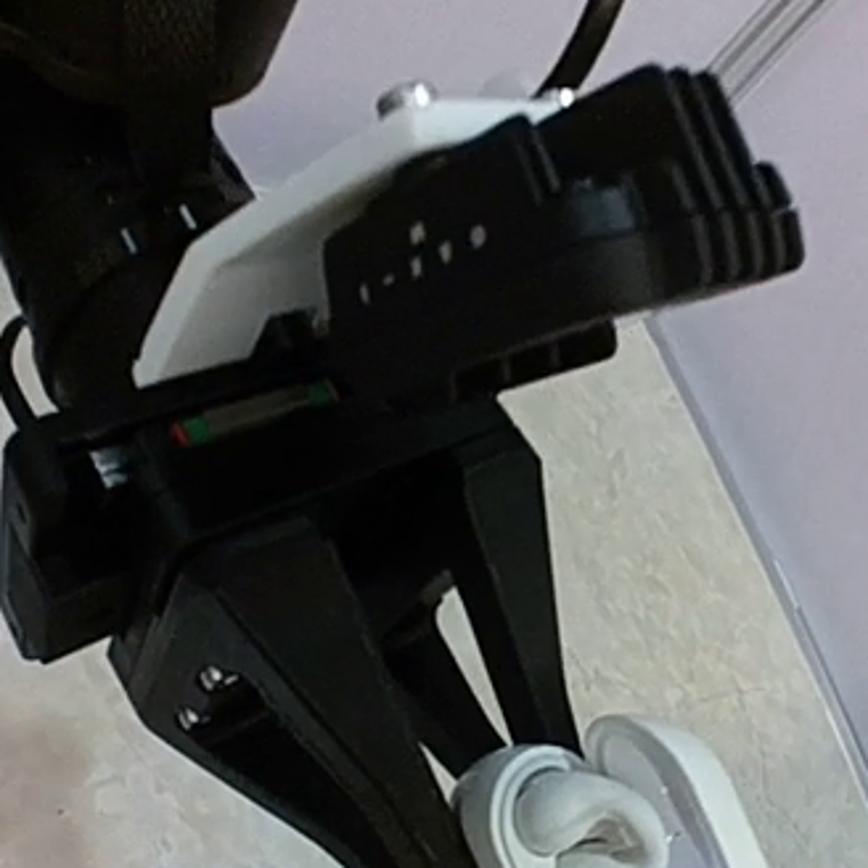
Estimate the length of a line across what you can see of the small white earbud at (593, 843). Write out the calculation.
True size ≈ 1.7 cm
Endpoints: (556, 859), (659, 817)
Apparent size = √((659 − 556)² + (859 − 817)²) = 111 px
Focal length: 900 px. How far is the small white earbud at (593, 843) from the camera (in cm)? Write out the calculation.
Distance from the camera = focal length × true size / apparent size = 900 × 1.7 / 111 = 13.8 cm
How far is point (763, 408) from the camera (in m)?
0.73
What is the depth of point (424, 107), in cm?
8.7
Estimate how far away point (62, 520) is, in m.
0.12
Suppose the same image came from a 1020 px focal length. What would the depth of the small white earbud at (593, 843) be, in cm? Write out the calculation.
Distance from the camera = focal length × true size / apparent size = 1020 × 1.7 / 111 = 15.6 cm
